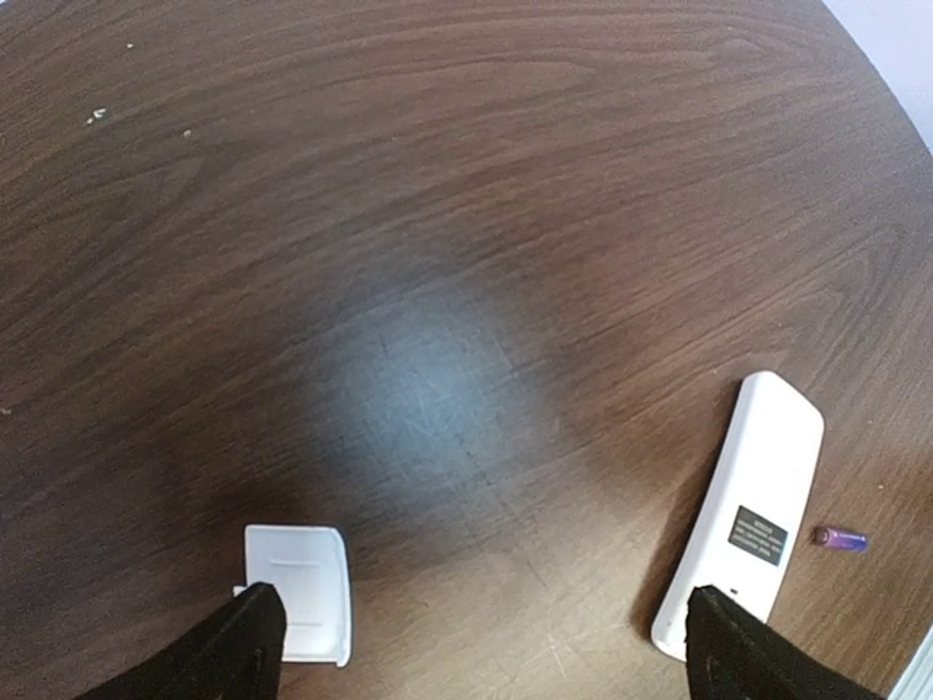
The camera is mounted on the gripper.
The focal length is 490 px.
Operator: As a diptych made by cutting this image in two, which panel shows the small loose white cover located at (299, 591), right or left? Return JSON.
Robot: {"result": "left"}
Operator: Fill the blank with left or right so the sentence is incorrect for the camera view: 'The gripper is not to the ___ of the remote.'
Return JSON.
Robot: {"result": "left"}
